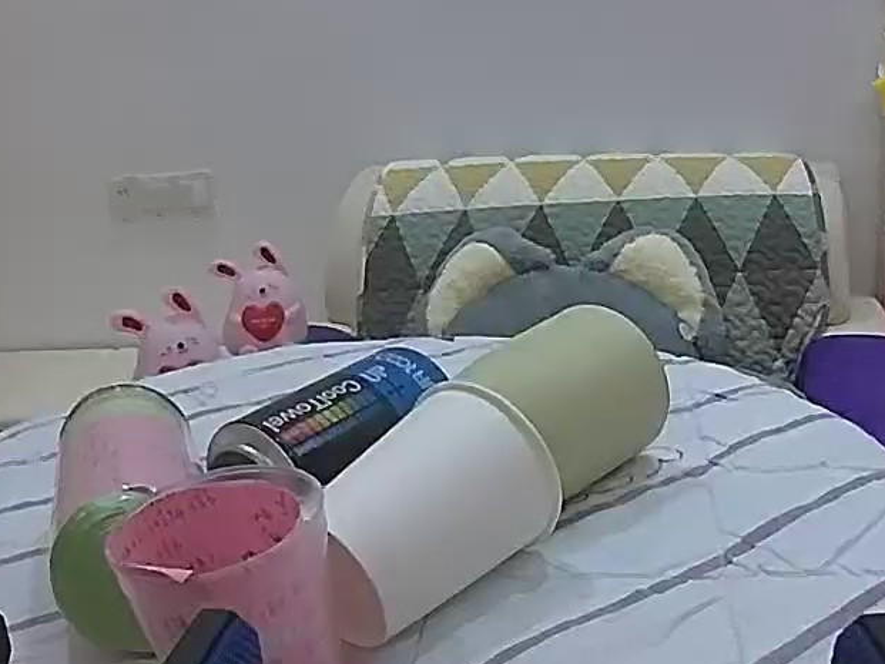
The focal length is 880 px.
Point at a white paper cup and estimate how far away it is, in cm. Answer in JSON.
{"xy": [456, 489], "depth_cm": 29.8}
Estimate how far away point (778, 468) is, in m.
0.403
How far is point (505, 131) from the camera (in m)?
1.363
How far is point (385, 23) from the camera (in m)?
1.330
